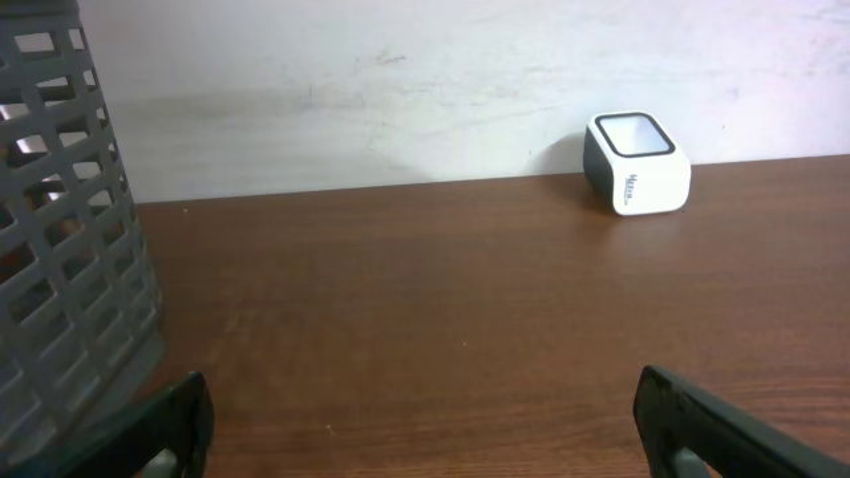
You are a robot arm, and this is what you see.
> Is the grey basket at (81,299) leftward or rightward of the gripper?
Left
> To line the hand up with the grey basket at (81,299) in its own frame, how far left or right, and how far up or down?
Left: 21.2 cm, down: 7.6 cm
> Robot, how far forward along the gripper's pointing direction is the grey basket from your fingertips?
About 14.8 cm
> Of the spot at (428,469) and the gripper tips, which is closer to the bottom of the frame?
The spot at (428,469)
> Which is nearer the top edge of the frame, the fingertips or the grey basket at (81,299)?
The grey basket at (81,299)
